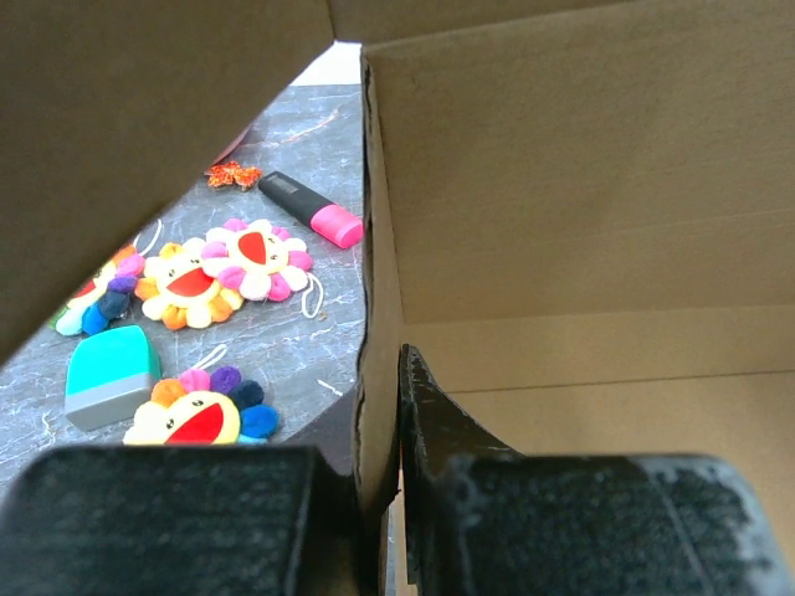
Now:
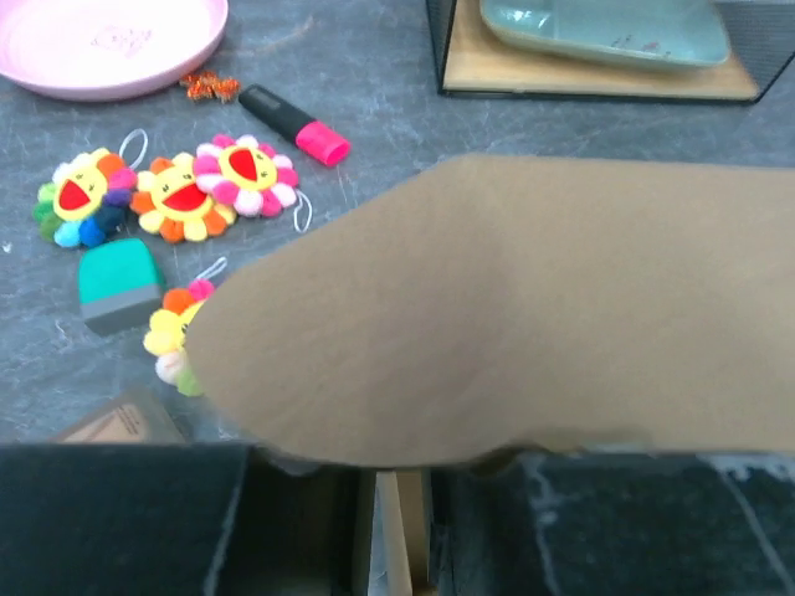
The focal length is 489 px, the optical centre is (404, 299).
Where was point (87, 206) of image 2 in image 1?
[92, 293]
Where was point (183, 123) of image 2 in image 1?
[202, 210]
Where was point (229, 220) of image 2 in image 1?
[235, 305]
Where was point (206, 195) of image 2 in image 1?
[213, 280]
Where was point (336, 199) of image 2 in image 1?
[349, 281]
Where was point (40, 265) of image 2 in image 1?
[40, 354]
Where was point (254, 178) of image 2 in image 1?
[262, 261]
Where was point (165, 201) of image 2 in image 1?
[170, 286]
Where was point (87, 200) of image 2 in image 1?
[93, 287]
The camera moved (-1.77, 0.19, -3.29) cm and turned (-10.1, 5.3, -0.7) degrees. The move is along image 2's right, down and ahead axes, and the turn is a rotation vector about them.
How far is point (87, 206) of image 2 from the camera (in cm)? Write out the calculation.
Match in image 1: (92, 293)
Lens distortion: small
Corrected for the turn = (92, 293) rotated by (10.1, -5.3, 0.7) degrees = (18, 198)
Shift in x = 18 - 87 = -69 px
Pixels from centre = 18 - 404 = -386 px
Depth = (focal length * move right - pixels from centre * move ahead) / shift = (489 * (-1.77) - (-386) * (-3.29)) / (-69) = (-865.53 - 1269.94) / (-69) = -2135.47 / (-69) = 30.9 cm
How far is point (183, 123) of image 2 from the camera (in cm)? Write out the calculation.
Match in image 1: (202, 210)
Lens distortion: small
Corrected for the turn = (202, 210) rotated by (10.1, -5.3, 0.7) degrees = (136, 107)
Shift in x = 136 - 183 = -47 px
Pixels from centre = 136 - 404 = -268 px
Depth = (focal length * move right - pixels from centre * move ahead) / shift = (489 * (-1.77) - (-268) * (-3.29)) / (-47) = (-865.53 - 881.72) / (-47) = -1747.25 / (-47) = 37.2 cm
